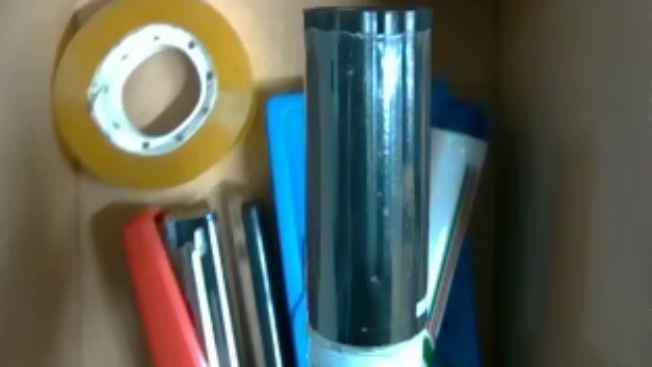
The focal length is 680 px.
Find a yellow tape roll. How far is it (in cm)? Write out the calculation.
Pixel: (155, 21)
Edges: (82, 163), (226, 19)
Span in pixels = sqrt((226 - 82)^2 + (163 - 19)^2) = 204 px
Physical span: about 5.7 cm
Depth = focal length * physical span / span in pixels = 680 * 5.7 / 204 = 19.0 cm
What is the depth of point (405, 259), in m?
0.074
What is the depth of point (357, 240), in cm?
7.3
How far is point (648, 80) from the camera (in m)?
0.116
